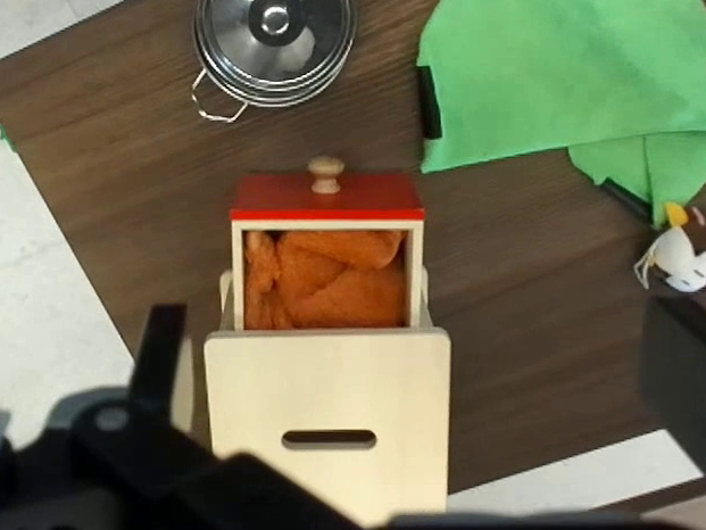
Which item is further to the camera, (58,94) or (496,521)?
(58,94)

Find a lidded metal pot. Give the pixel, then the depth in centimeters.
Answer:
(275, 23), 51.8 centimeters

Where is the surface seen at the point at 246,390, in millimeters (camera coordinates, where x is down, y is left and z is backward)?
(75, 64, -498)

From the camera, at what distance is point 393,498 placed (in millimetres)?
528

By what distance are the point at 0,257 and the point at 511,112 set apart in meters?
1.149

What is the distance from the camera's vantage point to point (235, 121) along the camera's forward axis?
565 mm

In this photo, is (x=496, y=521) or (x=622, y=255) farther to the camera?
(x=622, y=255)

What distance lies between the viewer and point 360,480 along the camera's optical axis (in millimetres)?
523

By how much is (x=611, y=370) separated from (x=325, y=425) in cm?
24.5

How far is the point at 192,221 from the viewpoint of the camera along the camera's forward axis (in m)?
0.594

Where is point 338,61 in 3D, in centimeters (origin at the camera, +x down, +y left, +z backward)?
(-12.8, 1.0, -52.2)

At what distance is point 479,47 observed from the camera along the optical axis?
523mm

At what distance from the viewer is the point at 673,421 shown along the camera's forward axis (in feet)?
0.511

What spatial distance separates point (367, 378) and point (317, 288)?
0.071 metres

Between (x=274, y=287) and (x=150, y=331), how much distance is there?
40.0 cm

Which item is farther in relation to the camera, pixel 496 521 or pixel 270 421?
pixel 270 421

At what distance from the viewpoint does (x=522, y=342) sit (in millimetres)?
630

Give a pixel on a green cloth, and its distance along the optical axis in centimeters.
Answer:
(575, 44), 51.3 centimeters

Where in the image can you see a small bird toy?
(681, 256)

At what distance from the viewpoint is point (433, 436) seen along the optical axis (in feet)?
1.680
